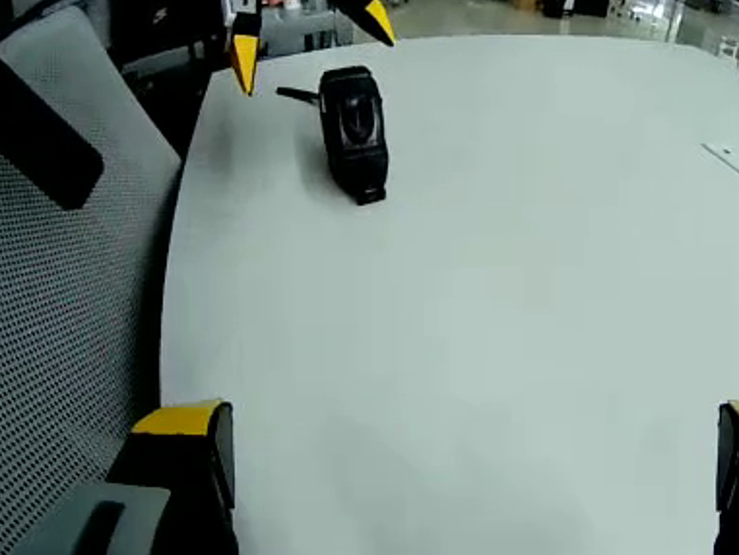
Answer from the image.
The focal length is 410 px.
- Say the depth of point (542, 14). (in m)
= 3.308
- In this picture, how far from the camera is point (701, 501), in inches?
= 5.4
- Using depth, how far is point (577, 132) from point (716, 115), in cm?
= 31.1
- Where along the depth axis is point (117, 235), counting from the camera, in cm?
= 28.3
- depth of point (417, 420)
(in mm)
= 199
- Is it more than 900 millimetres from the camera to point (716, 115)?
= No.
